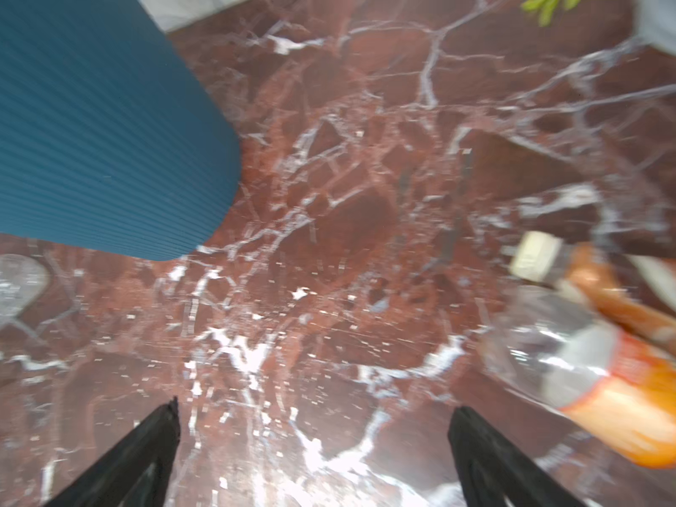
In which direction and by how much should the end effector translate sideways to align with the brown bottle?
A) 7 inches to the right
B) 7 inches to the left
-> A)
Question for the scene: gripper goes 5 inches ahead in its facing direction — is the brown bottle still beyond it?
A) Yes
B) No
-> B)
